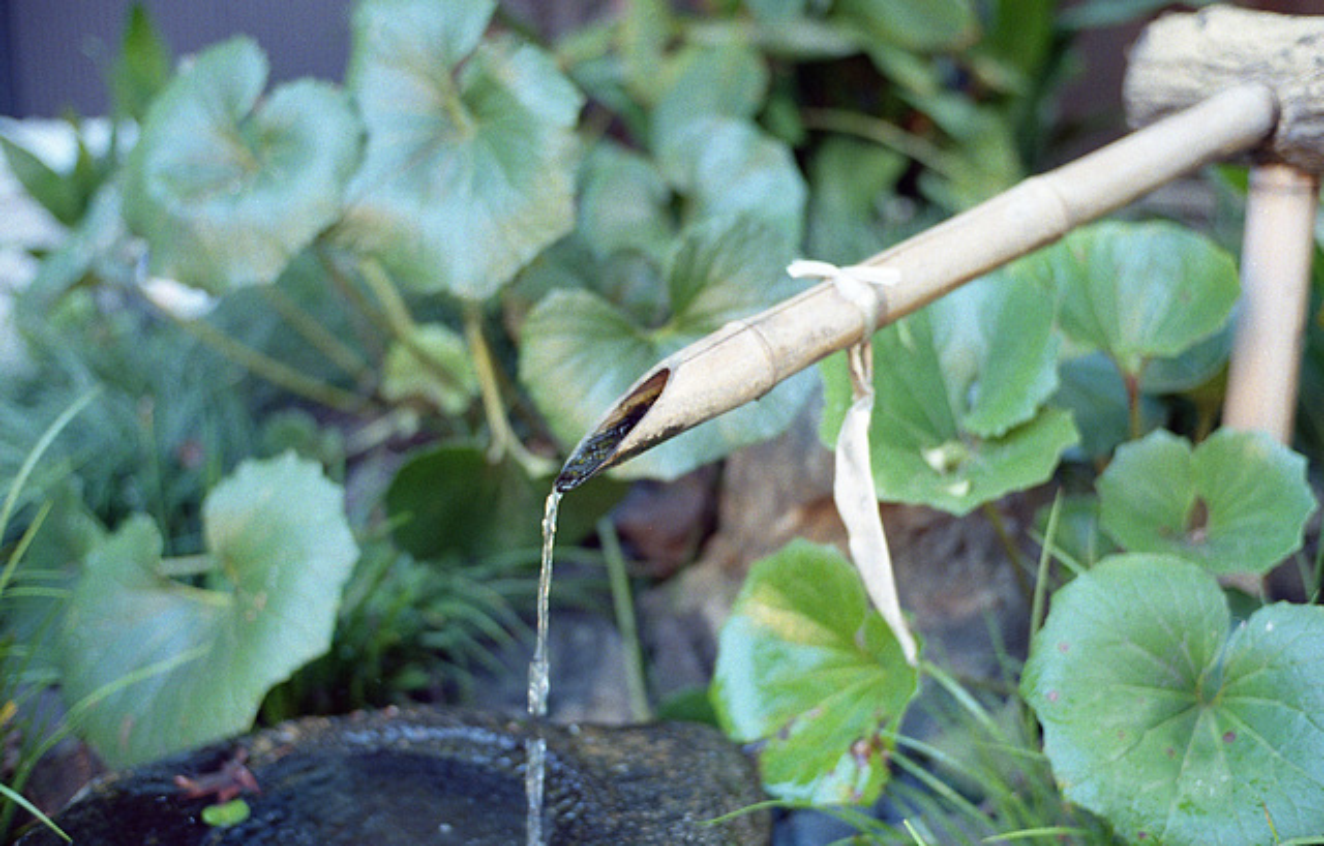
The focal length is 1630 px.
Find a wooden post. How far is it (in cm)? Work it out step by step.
Position in the image: (1273, 298)
Edges: (1258, 429), (1285, 166)
Size in pixels = √((1285 - 1258)² + (429 - 166)²) = 264 px
Real size ≈ 16.0 cm
Depth = focal length · real size / size in pixels = 1630 · 16.0 / 264 = 98.8 cm
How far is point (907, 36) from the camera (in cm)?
154.4
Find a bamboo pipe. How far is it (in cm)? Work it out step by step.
Position in the image: (921, 276)
Edges: (561, 474), (1269, 96)
Size in pixels = √((1269 - 561)² + (474 - 96)²) = 803 px
Real size ≈ 42.6 cm
Depth = focal length · real size / size in pixels = 1630 · 42.6 / 803 = 86.5 cm
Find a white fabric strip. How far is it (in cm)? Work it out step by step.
Position in the image: (857, 447)
Edges: (845, 269), (911, 662)
Size in pixels = √((911 - 845)² + (662 - 269)²) = 399 px
Real size ≈ 21.3 cm
Depth = focal length · real size / size in pixels = 1630 · 21.3 / 399 = 87.0 cm
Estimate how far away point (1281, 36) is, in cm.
95.4
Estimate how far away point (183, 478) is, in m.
1.360
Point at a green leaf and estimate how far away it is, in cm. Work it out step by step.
Position in the image: (214, 627)
Edges: (85, 727), (338, 491)
Size in pixels = √((338 - 85)² + (727 - 491)²) = 346 px
Real size ≈ 21.9 cm
Depth = focal length · real size / size in pixels = 1630 · 21.9 / 346 = 103.2 cm
